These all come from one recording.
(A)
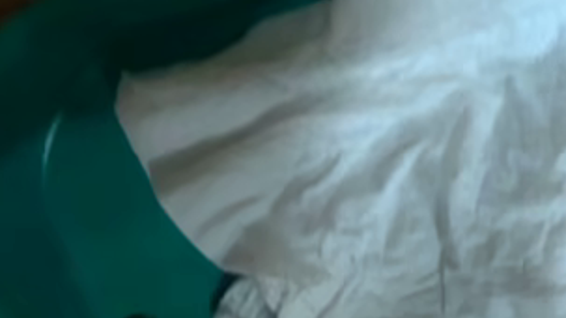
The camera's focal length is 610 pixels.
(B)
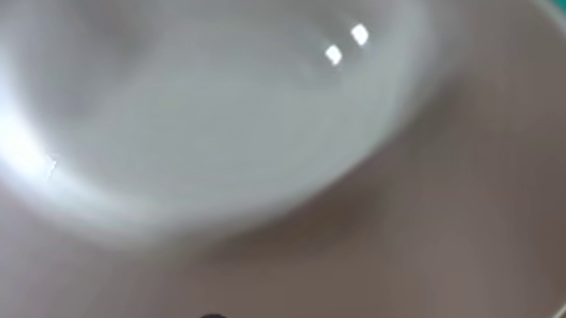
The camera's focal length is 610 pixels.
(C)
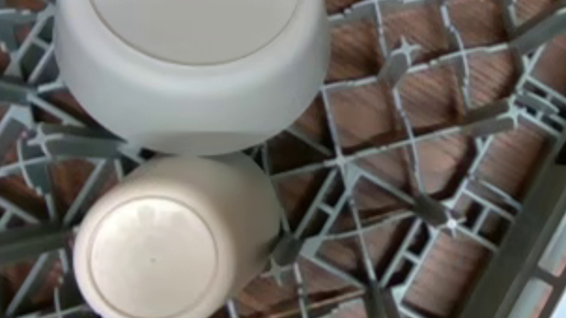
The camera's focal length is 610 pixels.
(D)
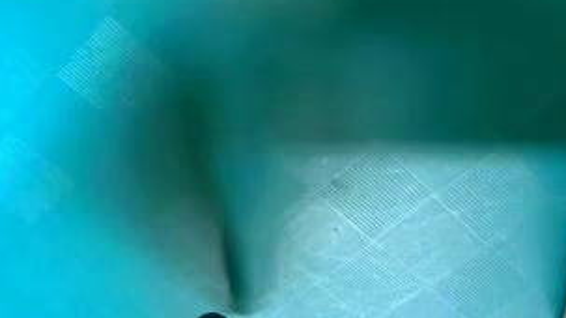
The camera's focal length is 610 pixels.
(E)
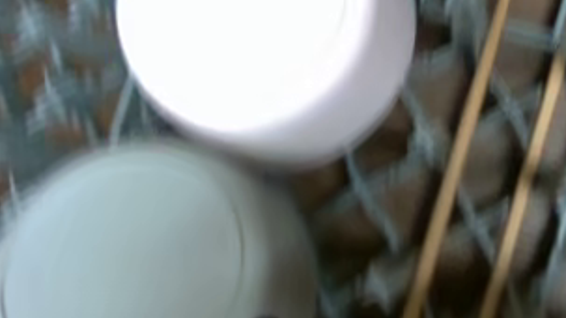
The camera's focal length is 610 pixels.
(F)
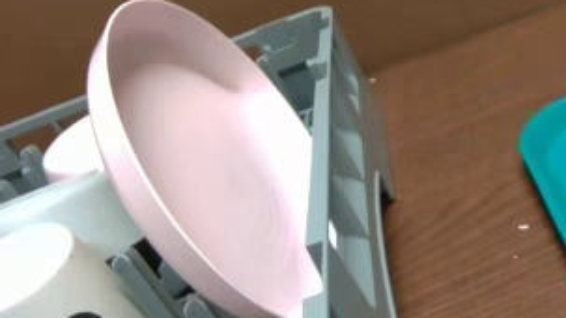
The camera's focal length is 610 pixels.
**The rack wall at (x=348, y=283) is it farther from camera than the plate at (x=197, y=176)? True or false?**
False.

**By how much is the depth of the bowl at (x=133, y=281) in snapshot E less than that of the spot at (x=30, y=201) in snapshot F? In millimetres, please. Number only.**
158

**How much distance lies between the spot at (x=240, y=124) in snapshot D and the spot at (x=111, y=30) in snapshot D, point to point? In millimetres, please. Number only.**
22

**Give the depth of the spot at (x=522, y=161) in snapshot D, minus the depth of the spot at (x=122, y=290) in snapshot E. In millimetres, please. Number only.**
-131

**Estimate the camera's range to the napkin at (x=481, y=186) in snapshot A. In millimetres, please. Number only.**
118

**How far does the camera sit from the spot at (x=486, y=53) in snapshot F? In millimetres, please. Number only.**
535

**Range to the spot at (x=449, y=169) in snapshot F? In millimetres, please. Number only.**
417

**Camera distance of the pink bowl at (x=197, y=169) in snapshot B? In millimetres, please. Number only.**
132

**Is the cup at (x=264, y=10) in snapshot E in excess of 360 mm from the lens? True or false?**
False.

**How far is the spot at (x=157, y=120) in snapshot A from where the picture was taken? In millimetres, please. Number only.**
121

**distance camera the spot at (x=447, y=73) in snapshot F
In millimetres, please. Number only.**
534

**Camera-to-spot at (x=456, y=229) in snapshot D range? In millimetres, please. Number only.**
94

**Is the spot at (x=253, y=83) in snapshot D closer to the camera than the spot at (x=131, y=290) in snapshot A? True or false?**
True.

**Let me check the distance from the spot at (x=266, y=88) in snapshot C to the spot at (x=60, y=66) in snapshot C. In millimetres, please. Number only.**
83

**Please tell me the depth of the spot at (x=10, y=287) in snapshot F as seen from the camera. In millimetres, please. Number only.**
296

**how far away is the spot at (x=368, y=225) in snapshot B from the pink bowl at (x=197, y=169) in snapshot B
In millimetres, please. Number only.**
38

